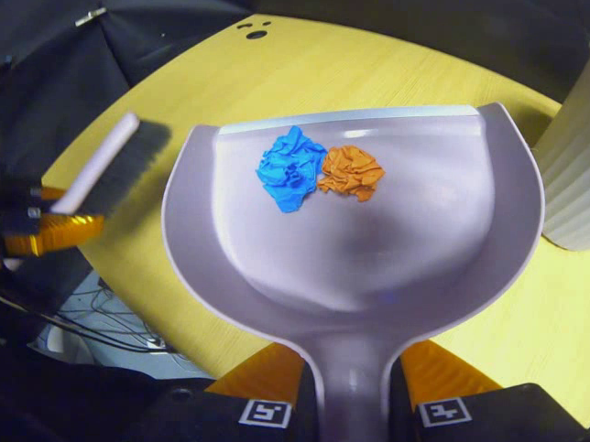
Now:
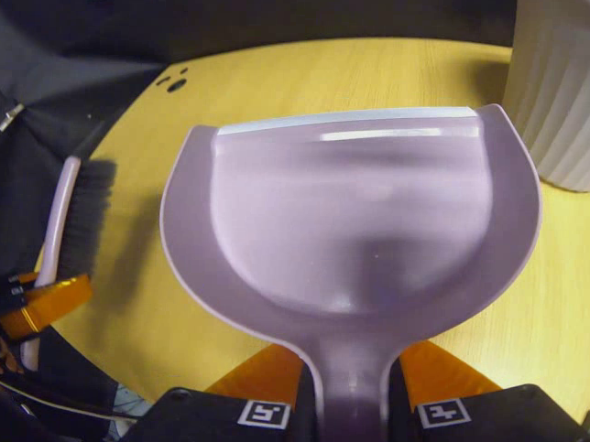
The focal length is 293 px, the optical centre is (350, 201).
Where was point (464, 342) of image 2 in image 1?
hidden
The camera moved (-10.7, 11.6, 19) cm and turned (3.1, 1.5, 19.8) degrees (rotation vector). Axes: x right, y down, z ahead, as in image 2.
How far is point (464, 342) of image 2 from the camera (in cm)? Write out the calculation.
Same point in image 1: hidden, so can't triangulate
Depth by eye ≈ 20.7 cm
